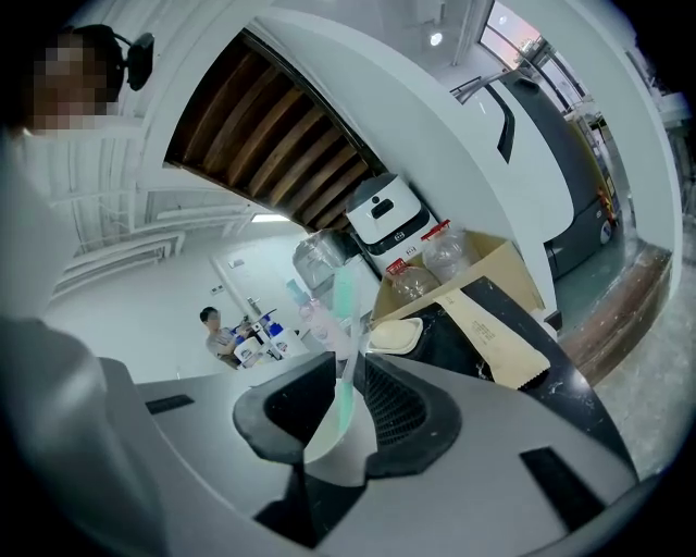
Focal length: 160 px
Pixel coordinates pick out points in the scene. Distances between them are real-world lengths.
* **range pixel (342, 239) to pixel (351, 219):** 33 centimetres
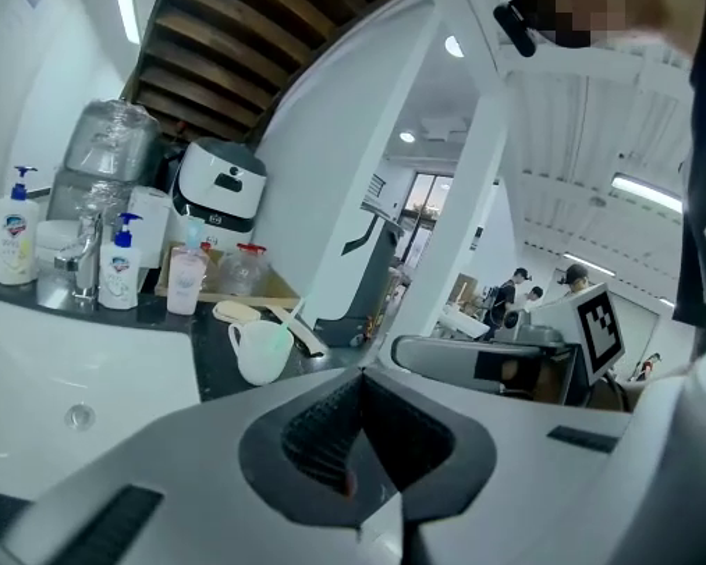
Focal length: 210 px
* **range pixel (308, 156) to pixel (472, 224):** 116 centimetres
